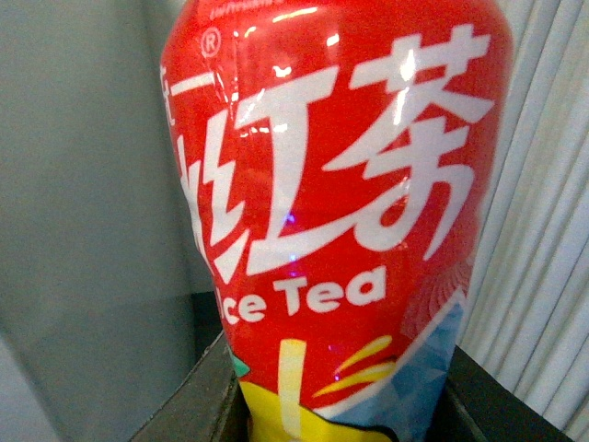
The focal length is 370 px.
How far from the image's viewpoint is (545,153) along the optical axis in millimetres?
442

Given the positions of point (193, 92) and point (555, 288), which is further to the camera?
point (555, 288)

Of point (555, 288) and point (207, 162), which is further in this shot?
point (555, 288)

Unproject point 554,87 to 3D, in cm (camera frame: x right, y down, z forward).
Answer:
(30.4, -16.1, 42.5)

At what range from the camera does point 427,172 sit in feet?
0.19

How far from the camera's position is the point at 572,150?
407mm

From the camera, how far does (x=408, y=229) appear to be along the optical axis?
60 mm

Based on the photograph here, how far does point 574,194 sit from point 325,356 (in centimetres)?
46.7

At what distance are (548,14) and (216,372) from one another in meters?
0.53

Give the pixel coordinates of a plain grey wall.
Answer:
(82, 185)

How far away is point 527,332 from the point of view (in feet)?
1.59

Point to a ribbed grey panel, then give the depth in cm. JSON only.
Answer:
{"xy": [544, 229], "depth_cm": 45.0}

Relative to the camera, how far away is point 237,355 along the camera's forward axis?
6.8 cm

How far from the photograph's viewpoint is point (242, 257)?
64 mm

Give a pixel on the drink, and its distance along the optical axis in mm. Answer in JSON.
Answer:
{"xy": [330, 185], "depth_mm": 59}

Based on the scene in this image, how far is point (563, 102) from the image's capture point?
0.41 m

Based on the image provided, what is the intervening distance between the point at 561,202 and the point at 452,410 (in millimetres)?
458

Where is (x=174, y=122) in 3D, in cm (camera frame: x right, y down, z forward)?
(-2.3, -2.0, 6.9)
